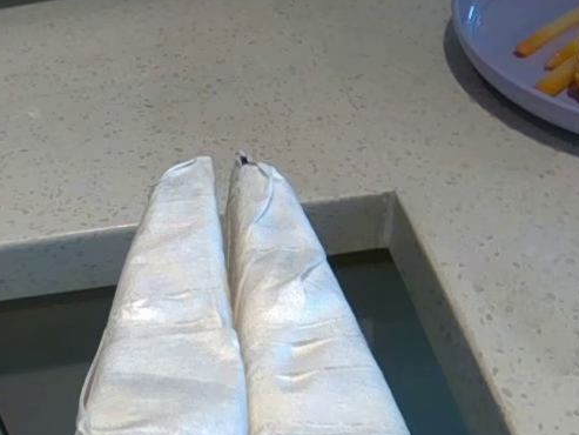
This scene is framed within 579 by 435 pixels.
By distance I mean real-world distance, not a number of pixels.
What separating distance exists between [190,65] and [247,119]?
6.2cm

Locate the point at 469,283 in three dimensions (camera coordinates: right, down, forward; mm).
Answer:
(72, 27, 332)

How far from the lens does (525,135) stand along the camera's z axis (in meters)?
0.402

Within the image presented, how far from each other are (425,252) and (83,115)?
0.631 feet

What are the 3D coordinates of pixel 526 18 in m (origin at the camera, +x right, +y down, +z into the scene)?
(0.132, -0.114, 0.468)

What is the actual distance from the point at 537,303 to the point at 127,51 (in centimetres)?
26.7

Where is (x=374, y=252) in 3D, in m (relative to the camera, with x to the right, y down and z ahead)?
(0.039, 0.017, 0.391)

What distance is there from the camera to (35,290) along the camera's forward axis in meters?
0.356

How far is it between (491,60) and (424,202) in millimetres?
117

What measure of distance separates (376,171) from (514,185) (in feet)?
0.205

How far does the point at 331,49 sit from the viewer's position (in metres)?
0.451

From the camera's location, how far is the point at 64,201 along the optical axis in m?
0.355

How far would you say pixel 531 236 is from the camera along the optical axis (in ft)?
1.160

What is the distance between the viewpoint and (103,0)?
0.491 meters

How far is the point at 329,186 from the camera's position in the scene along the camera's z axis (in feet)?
1.213

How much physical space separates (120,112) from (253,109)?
7.2 centimetres

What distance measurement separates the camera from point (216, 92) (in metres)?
0.421

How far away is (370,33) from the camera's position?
1.523ft
